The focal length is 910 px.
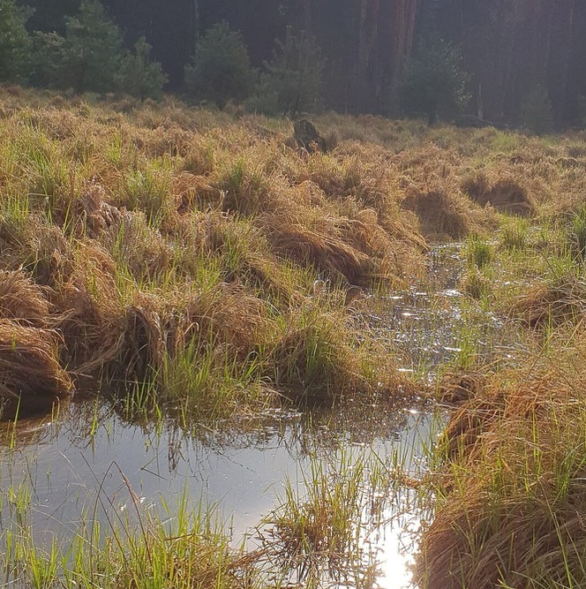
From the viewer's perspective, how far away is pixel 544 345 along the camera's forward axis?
5.13m

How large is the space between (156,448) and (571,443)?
1916 millimetres

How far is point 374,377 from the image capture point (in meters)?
5.06

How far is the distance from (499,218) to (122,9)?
3498cm

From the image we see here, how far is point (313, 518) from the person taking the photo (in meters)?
3.38

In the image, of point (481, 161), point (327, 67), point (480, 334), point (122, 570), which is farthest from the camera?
point (327, 67)

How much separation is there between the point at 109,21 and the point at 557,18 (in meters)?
27.6

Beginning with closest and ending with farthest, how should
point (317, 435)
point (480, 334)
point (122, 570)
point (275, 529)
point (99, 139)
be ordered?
point (122, 570)
point (275, 529)
point (317, 435)
point (480, 334)
point (99, 139)

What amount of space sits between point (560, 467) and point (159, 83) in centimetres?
2316

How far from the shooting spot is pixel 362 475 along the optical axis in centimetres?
390

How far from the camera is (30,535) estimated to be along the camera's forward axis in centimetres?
319

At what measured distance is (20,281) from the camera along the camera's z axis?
17.7ft

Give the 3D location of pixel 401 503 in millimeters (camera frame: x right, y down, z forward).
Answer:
(442, 849, 3742)

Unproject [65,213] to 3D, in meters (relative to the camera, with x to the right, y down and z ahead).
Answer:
(-1.67, -0.60, 6.76)

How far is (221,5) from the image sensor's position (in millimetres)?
42085

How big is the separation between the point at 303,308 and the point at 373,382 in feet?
2.49

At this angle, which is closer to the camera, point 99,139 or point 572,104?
point 99,139

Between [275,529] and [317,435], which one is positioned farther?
[317,435]

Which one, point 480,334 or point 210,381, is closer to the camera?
point 210,381

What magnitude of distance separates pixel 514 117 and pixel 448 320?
3848cm

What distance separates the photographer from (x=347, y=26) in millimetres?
43637

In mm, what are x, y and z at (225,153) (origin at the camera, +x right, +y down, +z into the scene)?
(-752, -1580, 10184)

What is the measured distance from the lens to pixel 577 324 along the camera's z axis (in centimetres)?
446
